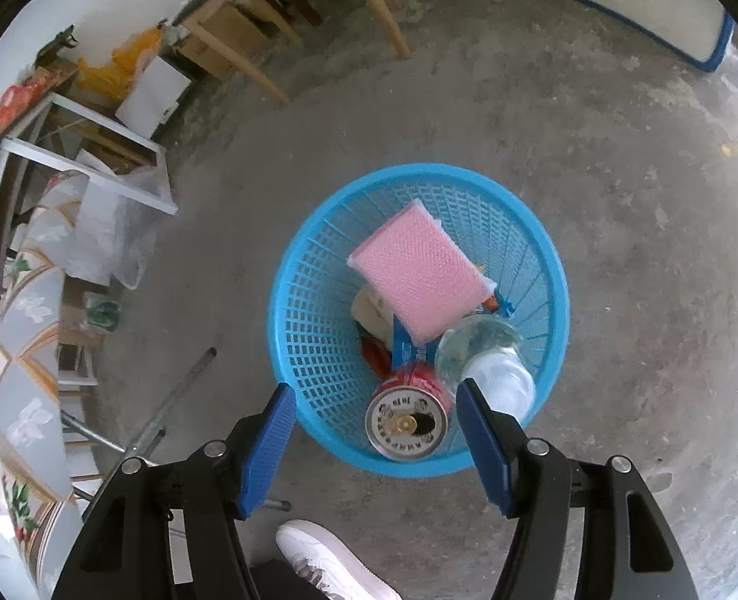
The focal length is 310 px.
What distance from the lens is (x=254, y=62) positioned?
34.74 inches

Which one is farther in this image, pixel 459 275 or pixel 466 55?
pixel 466 55

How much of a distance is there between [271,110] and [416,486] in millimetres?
931

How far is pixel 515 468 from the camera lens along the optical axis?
0.216 feet

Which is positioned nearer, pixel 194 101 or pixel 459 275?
pixel 459 275

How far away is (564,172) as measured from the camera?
366 mm

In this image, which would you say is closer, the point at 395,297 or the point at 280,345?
the point at 395,297

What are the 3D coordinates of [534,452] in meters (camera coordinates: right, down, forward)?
(0.044, 0.040, 0.067)

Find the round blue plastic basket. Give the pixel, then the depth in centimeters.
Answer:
[543,261], 18.1 centimeters

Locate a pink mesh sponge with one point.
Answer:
[420,276]

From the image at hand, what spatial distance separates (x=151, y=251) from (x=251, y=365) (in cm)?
72.6

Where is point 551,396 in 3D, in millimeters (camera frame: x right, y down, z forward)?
(232, 121, 330)

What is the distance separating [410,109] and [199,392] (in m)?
0.767

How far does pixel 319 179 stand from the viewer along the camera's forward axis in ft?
1.875

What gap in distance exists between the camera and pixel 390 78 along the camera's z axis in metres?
0.549

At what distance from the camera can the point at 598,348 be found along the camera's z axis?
0.312 metres

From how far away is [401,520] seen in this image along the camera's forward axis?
14.97 inches

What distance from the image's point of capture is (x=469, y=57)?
1.550 feet

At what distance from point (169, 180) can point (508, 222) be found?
123.7 centimetres
